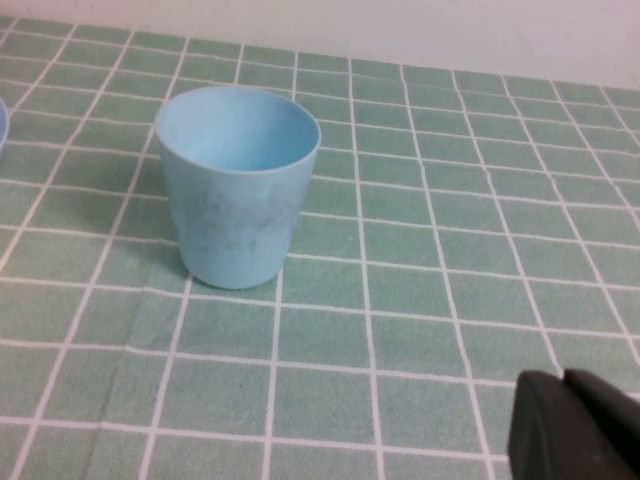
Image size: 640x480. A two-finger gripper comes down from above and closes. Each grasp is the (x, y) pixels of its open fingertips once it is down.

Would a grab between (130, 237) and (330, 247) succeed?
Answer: No

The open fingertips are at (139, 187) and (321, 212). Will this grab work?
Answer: Yes

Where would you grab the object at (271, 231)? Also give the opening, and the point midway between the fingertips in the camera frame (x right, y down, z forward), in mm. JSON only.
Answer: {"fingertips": [[147, 168], [322, 181]], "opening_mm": 90, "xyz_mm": [-39, -37, 314]}

